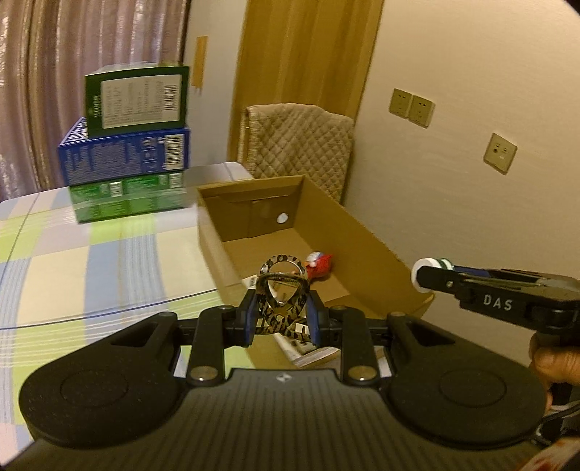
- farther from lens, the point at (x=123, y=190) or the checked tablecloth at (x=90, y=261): point at (x=123, y=190)
